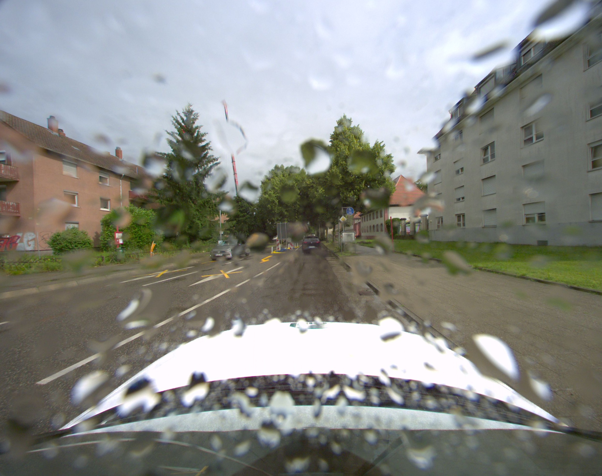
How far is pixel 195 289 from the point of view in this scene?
6.76 meters

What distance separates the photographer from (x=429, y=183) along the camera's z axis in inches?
1127

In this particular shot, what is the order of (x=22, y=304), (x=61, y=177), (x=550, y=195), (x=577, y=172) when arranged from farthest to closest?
(x=61, y=177) > (x=550, y=195) > (x=577, y=172) > (x=22, y=304)

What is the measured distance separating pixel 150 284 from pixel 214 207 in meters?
25.0

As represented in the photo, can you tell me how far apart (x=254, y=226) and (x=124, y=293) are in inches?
1695

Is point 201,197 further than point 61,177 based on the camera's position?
Yes

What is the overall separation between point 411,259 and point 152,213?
2527cm

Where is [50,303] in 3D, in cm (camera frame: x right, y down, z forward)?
(-637, 164, 563)

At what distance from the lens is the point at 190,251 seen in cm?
2148

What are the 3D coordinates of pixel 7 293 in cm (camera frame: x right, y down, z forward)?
(-837, 157, 633)

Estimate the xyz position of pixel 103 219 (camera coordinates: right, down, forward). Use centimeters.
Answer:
(-1943, -166, 2167)

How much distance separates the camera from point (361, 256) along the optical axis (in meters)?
16.2

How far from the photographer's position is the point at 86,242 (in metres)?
18.1

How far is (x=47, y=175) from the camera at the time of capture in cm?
1906

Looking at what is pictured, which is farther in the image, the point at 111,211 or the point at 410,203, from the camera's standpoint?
the point at 410,203

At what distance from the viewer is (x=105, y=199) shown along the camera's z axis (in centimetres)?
2440

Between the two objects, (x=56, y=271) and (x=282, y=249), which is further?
(x=282, y=249)

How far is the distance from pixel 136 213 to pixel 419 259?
25.6 meters

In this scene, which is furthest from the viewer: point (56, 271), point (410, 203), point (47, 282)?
point (410, 203)

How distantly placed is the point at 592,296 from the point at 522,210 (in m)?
15.4

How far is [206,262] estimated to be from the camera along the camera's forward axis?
47.9 ft

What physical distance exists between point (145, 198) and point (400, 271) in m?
31.9

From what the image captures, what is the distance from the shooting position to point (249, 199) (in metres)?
51.6
